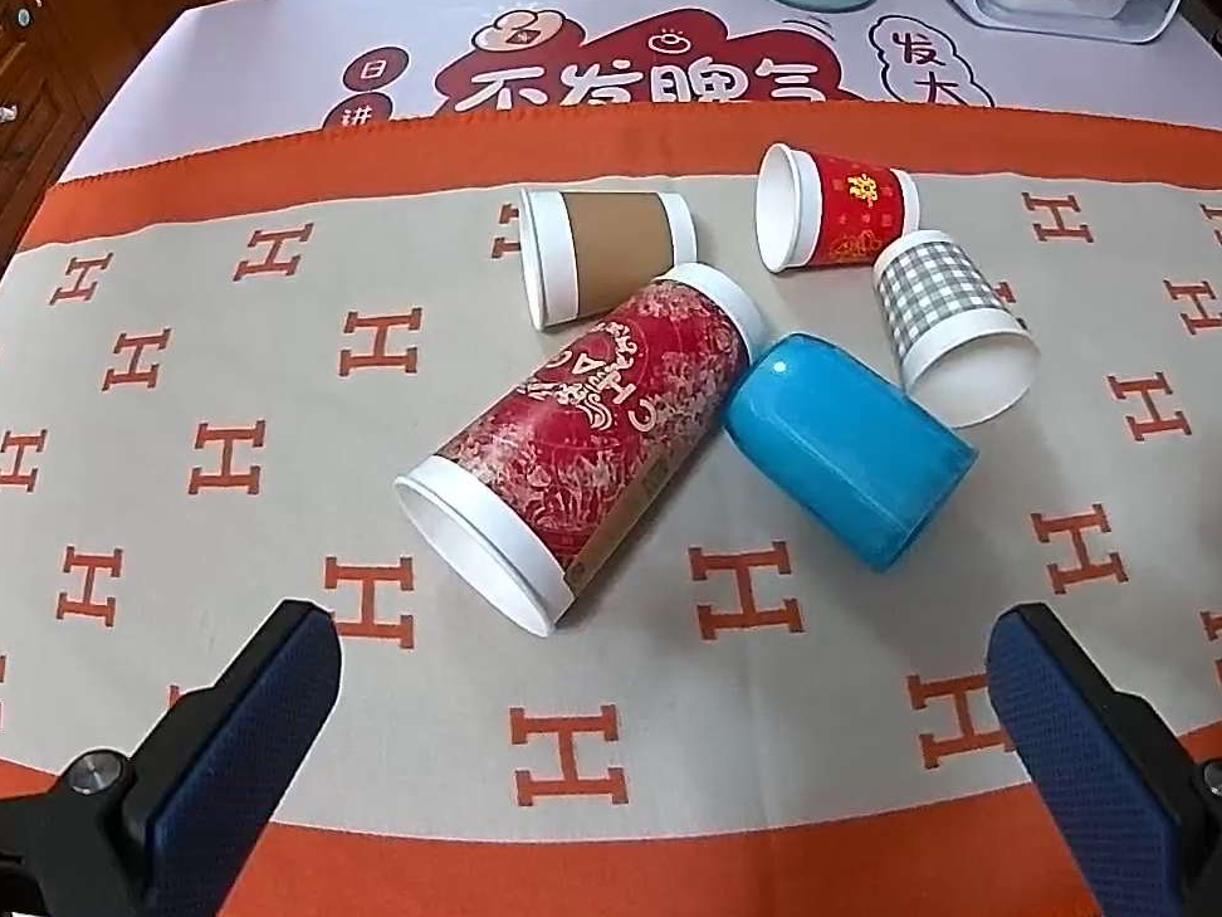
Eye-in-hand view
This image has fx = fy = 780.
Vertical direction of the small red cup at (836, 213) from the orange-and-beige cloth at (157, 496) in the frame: up
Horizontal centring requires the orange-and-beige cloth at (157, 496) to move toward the right.
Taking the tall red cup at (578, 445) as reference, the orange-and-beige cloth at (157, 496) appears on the left side in the photo.
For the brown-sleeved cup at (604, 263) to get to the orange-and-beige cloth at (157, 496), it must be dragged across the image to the left.
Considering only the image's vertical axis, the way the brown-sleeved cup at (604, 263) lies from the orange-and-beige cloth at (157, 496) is up.
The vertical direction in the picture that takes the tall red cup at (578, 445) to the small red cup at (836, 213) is up.
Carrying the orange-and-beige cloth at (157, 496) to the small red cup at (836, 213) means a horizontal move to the right in the frame.
